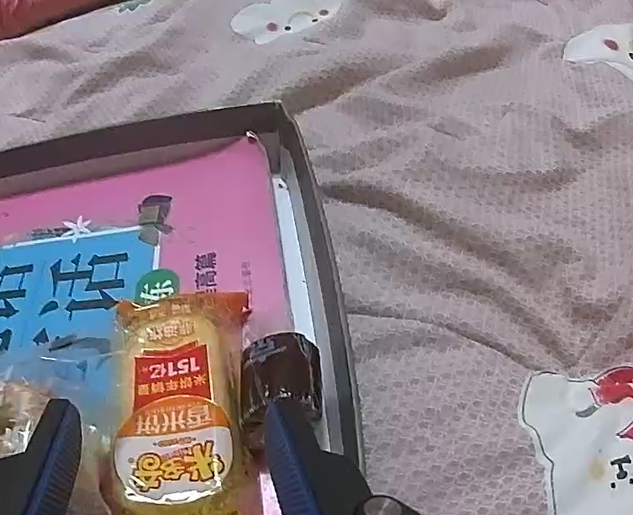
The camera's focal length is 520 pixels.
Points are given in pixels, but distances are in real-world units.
| Distance (pixel (343, 221), pixel (579, 247)) | 4 inches |
| distance pixel (468, 298) to pixel (419, 458) | 3 inches |
| viewer distance to pixel (468, 298) | 8 inches |
| sensor-to-pixel (159, 420) distance | 6 inches |
| farther from viewpoint pixel (477, 453) vs pixel (579, 247) | pixel (579, 247) |
